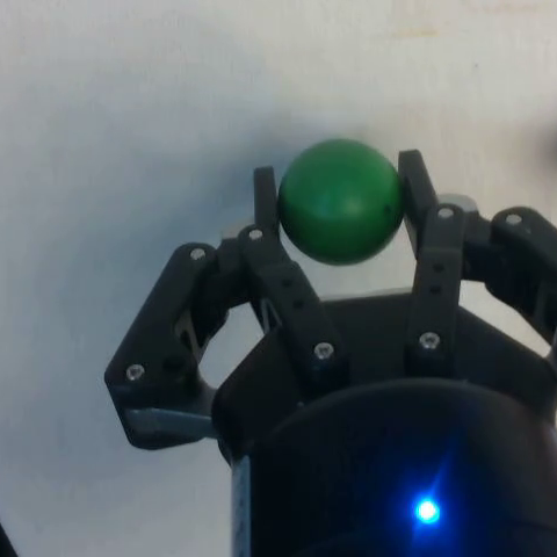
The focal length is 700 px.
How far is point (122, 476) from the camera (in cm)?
40.4
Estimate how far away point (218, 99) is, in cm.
27.7
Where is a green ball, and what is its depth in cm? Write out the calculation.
Location: (340, 208)
Edge pixels: (340, 139), (340, 263)
Size in the image = 263 - 139 = 124 px
Physical size: about 3.6 cm
Depth = focal length * physical size / size in the image = 700 * 3.6 / 124 = 20.3 cm
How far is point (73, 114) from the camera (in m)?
0.28
